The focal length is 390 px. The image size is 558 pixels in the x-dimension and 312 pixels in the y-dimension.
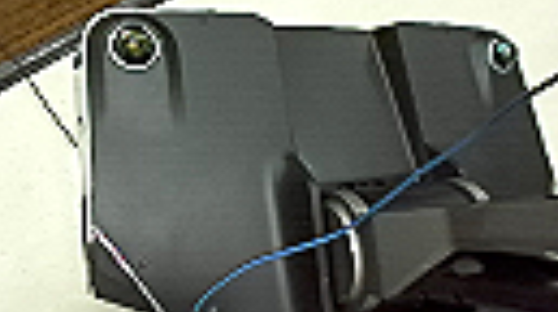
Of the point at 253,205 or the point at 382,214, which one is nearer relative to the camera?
the point at 382,214

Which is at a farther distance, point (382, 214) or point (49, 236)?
point (49, 236)

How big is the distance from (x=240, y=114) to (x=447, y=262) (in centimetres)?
26.1

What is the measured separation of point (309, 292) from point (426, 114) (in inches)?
11.72

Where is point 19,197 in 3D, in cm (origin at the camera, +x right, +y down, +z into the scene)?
(-41.9, 6.6, 62.5)

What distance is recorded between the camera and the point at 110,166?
15.70 inches

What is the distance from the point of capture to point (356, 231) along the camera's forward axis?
36.6cm

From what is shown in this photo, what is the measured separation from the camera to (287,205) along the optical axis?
0.436 m

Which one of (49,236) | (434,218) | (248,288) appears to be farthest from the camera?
(49,236)

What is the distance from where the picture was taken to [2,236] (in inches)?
24.08

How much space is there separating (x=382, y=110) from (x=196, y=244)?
325mm

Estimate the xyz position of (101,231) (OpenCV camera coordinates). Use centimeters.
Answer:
(-17.4, 7.4, 38.2)

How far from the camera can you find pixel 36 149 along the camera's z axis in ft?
2.103

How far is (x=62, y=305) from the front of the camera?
62.3cm

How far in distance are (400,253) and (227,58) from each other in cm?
28.7

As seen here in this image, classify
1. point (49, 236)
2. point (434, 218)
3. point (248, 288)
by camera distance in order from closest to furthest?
point (434, 218), point (248, 288), point (49, 236)

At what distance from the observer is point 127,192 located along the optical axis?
39.8 cm

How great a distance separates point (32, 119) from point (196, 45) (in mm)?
377

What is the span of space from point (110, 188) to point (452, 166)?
43.4 centimetres

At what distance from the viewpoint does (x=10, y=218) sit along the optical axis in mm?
617

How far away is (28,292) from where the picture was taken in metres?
0.613

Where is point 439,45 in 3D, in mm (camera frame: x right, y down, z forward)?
(239, -165, 592)

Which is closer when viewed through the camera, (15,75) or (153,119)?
(153,119)
